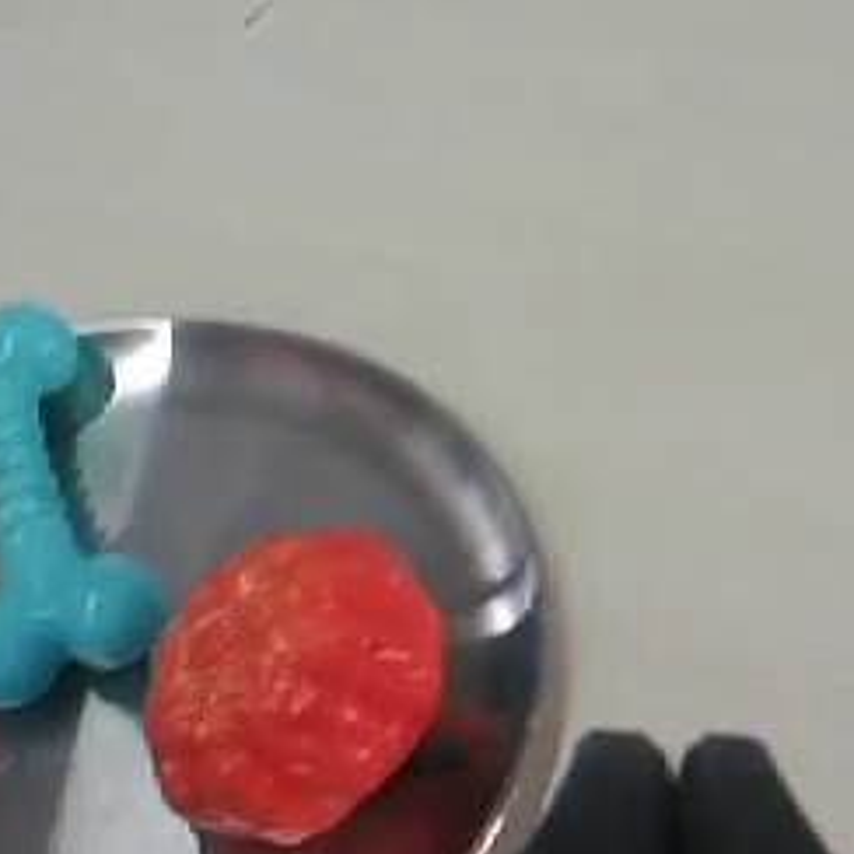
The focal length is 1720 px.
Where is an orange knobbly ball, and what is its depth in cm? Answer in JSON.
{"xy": [292, 680], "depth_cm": 41.2}
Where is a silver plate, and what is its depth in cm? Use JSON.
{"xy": [362, 411], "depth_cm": 53.1}
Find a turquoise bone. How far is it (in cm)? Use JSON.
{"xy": [33, 498], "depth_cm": 49.8}
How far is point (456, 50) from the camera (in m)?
0.676
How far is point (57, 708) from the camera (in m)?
0.484
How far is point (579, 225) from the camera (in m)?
0.608
